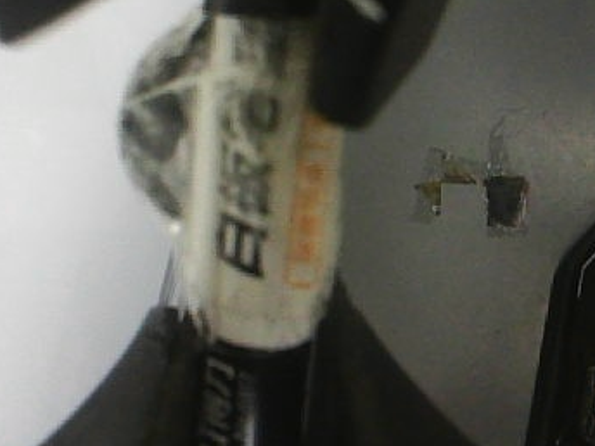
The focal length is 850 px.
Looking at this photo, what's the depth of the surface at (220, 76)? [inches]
3.8 inches
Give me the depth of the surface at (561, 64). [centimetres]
101.2 centimetres
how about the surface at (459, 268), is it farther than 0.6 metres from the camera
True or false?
true
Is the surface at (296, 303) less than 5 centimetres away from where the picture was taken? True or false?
false
